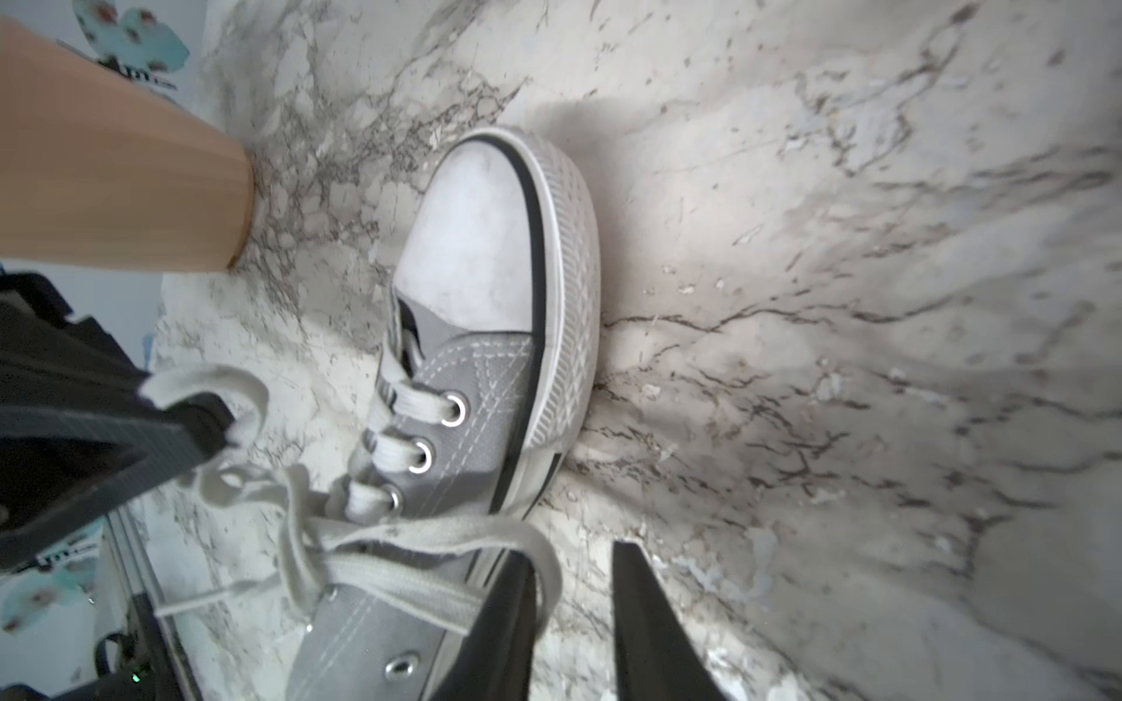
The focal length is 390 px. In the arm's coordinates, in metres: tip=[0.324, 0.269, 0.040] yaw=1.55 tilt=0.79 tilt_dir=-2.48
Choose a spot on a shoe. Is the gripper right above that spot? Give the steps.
Shoe: at (492, 337)
Going straight down, the gripper lands at: (626, 532)
Error right in the image ≈ -0.019 m
Error up in the image ≈ 0.054 m
Image right, in the arm's axes = (cos(yaw), sin(yaw)) = (cos(1.55), sin(1.55)) = (0.021, 1.000)
Image up, in the arm's axes = (-sin(yaw), cos(yaw)) = (-1.000, 0.021)
Move = error right × image right + error up × image up = -0.019 × (0.021, 1.000) + 0.054 × (-1.000, 0.021) = (-0.054, -0.018) m
Goal = tip + move = (0.324, 0.269) + (-0.054, -0.018) = (0.270, 0.251) m
Distance to move = √((-0.054)² + (-0.018)²) = 0.057 m
Lined up (within 0.02 m)? 0.057 ≥ 0.02, so no
